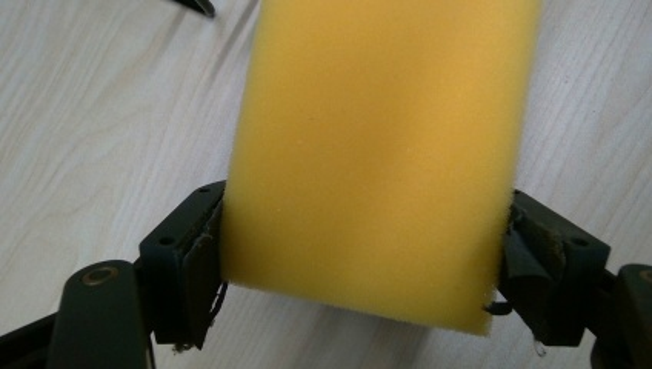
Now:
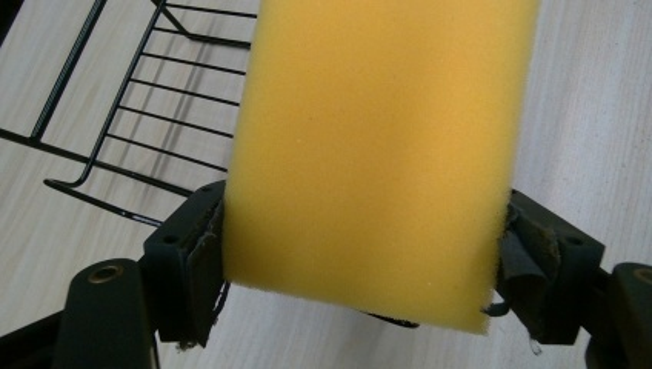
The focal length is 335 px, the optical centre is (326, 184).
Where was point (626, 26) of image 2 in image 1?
out of view
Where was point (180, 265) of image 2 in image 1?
on the gripper
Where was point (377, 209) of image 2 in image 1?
moved
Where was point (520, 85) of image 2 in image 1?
moved
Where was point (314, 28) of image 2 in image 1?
moved
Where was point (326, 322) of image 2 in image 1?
[95, 62]
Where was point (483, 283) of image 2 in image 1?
moved
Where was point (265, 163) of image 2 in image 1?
moved
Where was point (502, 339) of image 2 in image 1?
hidden
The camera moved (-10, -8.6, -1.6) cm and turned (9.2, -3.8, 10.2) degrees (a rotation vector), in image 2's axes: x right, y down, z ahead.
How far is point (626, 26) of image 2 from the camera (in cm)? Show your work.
Same point in image 1: out of view, so can't triangulate
Estimated depth ≈ 17.7 cm
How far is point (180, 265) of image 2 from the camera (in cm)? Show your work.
Same point in image 1: it moves with the camera, so can't triangulate
Estimated depth ≈ 6.6 cm
